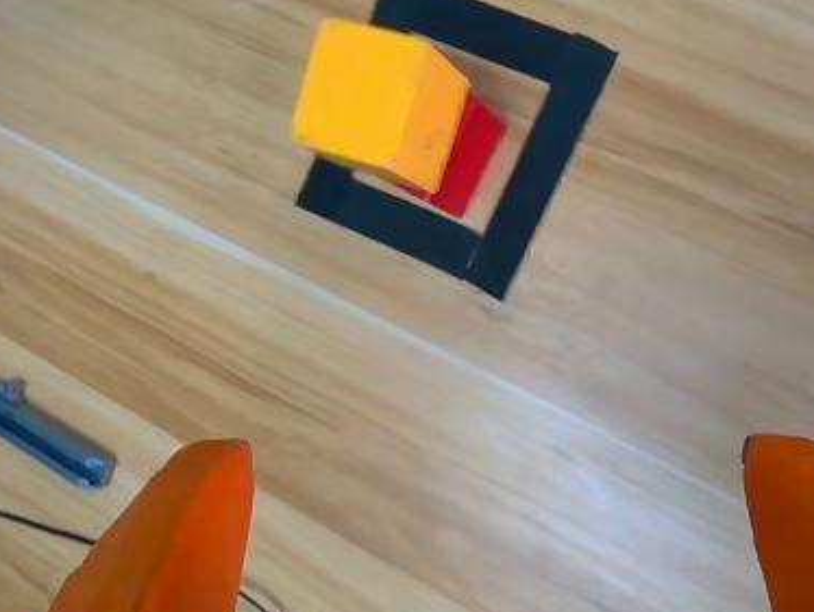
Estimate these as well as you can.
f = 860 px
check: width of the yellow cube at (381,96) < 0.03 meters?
No
